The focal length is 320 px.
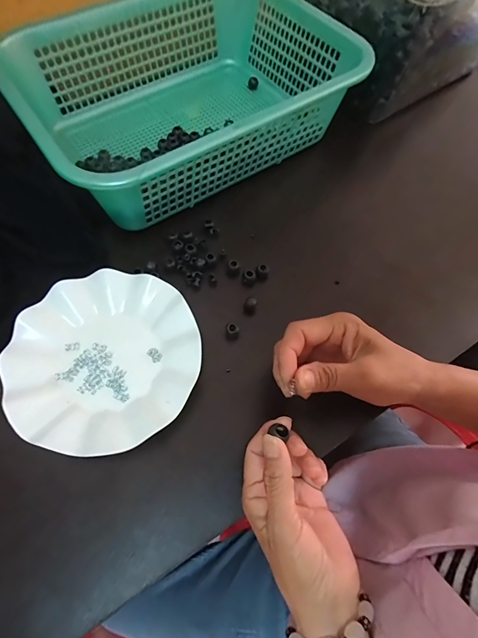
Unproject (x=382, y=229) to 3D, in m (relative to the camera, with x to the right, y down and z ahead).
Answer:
(0.187, -0.113, 0.447)

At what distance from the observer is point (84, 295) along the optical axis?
0.337 m

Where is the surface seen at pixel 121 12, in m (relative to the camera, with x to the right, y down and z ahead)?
(-0.154, -0.389, 0.447)

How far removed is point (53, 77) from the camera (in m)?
0.440

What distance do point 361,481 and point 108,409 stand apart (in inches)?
11.62

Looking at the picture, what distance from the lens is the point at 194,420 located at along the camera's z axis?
0.300m

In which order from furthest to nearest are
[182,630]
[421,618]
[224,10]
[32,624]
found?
1. [224,10]
2. [182,630]
3. [32,624]
4. [421,618]

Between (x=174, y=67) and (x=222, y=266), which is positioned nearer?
(x=222, y=266)

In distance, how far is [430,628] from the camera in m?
0.184

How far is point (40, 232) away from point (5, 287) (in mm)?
72

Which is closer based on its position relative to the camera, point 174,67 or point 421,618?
point 421,618

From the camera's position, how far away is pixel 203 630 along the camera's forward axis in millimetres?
375

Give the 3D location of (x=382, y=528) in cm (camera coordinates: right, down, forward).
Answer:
(13.4, 20.0, 29.2)

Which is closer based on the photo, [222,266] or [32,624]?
[32,624]

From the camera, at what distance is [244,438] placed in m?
0.301

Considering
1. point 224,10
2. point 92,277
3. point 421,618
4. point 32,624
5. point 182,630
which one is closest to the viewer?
point 421,618

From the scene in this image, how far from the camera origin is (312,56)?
466mm

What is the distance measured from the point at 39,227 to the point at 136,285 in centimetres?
12.0

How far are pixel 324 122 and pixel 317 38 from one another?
10.0cm

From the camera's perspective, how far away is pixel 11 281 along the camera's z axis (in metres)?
0.311

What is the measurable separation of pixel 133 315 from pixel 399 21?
1.547 feet

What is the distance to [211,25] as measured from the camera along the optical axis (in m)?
0.520

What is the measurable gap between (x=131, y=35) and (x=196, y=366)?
0.470m
